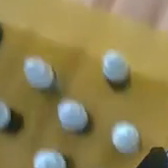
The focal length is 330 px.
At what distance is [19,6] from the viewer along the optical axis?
29.4cm

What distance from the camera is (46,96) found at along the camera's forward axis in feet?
0.893

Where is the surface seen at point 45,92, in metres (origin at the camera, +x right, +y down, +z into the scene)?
(-0.028, 0.007, 0.273)

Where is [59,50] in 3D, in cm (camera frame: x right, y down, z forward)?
(-1.8, -2.7, 28.2)

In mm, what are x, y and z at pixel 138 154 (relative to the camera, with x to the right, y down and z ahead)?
(40, 53, 244)

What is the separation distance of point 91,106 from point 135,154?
0.051 m

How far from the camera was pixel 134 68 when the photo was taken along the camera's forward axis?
26.5 centimetres

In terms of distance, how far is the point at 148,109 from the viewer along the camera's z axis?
25.3cm

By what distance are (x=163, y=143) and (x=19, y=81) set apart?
123 mm

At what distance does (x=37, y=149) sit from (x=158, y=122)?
0.093 m

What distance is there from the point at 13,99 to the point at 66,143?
0.055 metres

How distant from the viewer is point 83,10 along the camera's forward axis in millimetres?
290

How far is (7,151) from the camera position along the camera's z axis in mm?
265

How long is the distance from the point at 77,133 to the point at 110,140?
0.083 feet

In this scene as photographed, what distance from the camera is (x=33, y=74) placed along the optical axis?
232 mm

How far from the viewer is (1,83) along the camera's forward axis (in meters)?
0.283

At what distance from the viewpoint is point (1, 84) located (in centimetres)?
28.3
